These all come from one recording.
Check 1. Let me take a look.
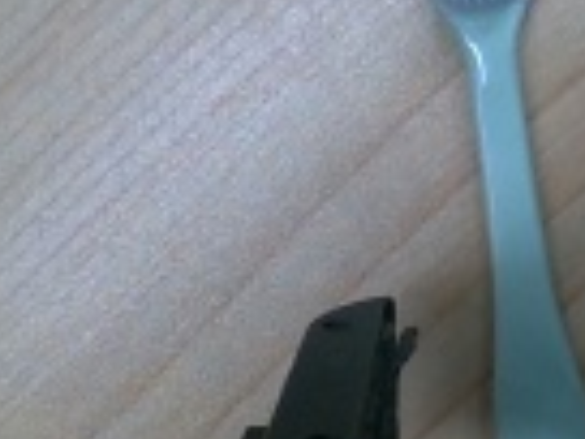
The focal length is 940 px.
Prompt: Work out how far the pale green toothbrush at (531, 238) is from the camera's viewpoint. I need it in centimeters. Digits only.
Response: 11.5

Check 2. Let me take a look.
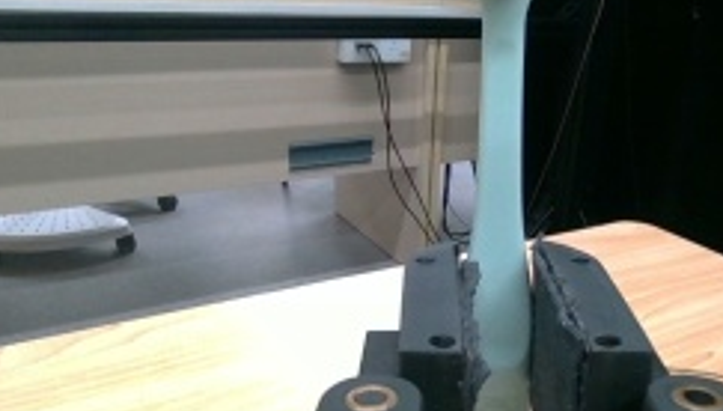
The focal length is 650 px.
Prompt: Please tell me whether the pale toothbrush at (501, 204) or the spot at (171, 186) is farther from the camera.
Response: spot at (171, 186)

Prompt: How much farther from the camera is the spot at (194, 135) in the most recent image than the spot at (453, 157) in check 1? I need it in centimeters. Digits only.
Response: 135.3

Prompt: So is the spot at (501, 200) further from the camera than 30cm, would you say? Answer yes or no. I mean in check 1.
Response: No.

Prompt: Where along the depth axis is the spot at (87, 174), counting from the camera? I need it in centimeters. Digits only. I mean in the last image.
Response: 141.3

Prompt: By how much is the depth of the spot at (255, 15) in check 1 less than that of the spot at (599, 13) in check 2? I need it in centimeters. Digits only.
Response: 119.3

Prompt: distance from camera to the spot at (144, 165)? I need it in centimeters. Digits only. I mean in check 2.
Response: 144.9

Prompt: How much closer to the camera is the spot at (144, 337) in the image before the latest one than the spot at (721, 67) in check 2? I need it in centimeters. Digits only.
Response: 116.0

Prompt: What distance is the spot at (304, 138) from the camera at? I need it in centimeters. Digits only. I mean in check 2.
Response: 157.0

